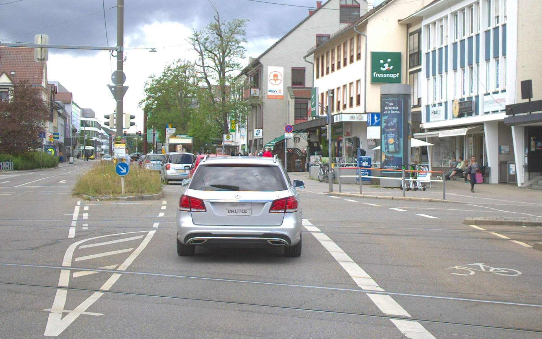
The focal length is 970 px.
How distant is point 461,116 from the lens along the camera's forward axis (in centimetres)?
5364

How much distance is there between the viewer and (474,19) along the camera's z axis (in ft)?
168

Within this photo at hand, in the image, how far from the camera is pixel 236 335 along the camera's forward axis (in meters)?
8.49

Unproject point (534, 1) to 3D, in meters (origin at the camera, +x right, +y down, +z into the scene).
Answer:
(12.37, -7.64, 45.16)

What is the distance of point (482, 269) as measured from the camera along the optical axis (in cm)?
1341

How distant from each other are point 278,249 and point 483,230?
7671 mm

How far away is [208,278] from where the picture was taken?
12.3 metres

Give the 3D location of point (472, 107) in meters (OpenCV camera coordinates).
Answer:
(10.74, -3.08, 51.17)

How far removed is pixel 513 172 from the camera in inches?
1921

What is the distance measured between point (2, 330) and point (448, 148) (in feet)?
170

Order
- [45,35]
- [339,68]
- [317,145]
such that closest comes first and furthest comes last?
[45,35] < [339,68] < [317,145]

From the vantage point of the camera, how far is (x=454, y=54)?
55.0 metres

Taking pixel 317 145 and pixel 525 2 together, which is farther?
pixel 317 145

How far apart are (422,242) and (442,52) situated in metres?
41.3

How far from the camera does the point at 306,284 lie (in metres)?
11.9

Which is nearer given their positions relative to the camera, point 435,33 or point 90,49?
point 90,49

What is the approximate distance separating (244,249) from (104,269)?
1938mm

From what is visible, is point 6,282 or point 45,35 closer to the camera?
point 6,282

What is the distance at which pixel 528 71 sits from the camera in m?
45.1

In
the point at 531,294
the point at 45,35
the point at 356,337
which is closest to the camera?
the point at 356,337

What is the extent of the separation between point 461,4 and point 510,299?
4505cm

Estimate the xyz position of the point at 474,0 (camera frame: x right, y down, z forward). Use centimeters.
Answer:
(1099, -879, 5188)

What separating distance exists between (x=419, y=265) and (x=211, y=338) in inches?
240
